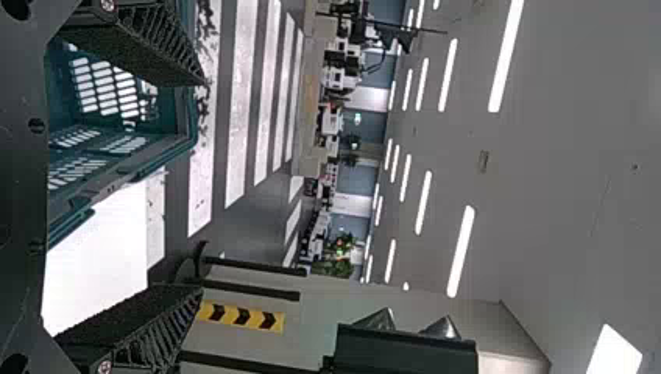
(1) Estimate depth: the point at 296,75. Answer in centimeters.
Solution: roughly 587.1cm
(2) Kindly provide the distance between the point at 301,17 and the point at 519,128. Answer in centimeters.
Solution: roughly 392.3cm
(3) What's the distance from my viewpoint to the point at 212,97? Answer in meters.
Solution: roughly 2.602m
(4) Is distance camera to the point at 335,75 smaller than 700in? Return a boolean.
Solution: true
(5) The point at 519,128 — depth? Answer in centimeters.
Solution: roughly 326.9cm
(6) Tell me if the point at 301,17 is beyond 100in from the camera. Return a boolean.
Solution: true
